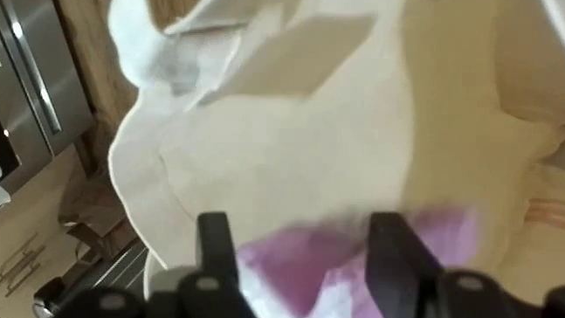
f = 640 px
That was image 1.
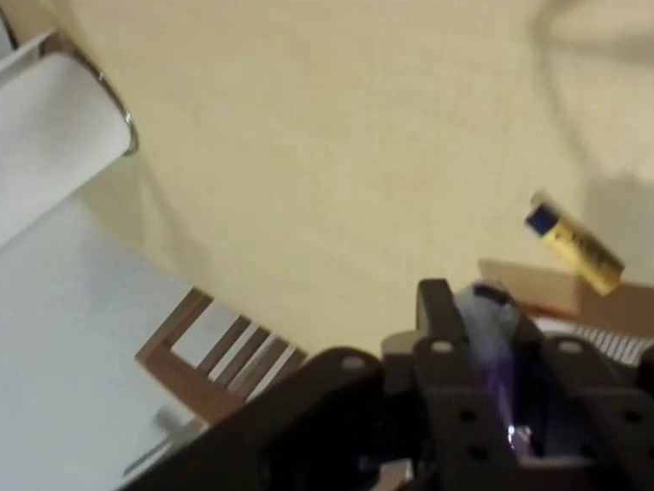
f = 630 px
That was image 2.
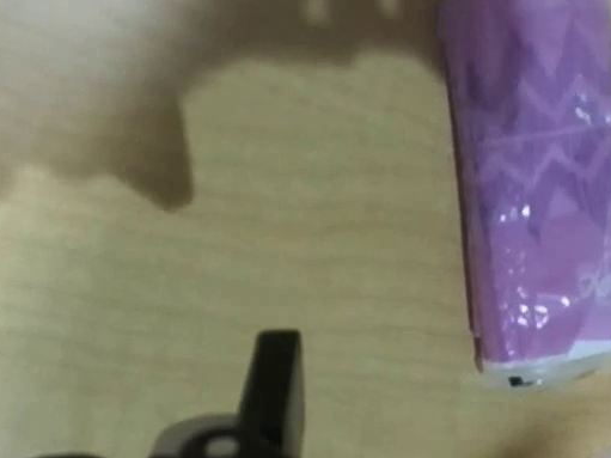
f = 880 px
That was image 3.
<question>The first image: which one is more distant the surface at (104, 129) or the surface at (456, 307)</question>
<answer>surface at (104, 129)</answer>
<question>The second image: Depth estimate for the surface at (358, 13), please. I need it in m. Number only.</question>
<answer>0.4</answer>
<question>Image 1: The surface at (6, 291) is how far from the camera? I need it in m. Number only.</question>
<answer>2.6</answer>
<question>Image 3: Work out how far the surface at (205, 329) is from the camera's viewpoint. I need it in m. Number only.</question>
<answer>0.2</answer>
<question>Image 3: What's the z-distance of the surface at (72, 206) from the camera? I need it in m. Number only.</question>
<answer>0.2</answer>
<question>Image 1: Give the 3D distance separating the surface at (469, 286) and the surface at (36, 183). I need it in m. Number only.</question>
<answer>2.7</answer>
